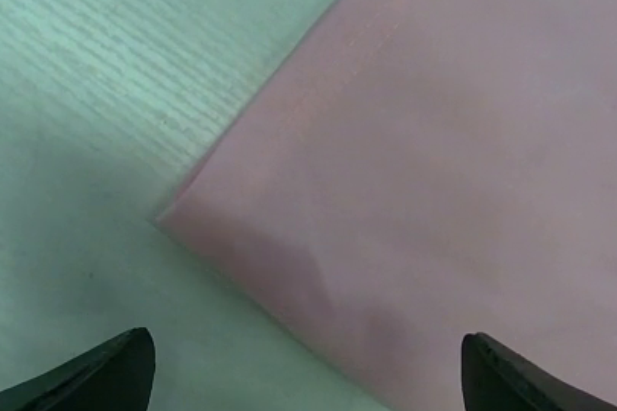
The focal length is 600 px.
What's the remaining forward stroke to the pink cloth seen at (x=540, y=137)?
A) 3.0 inches B) 4.9 inches
A
For alignment with the pink cloth seen at (x=540, y=137), is a rightward move of the end effector required?
A) No B) Yes
B
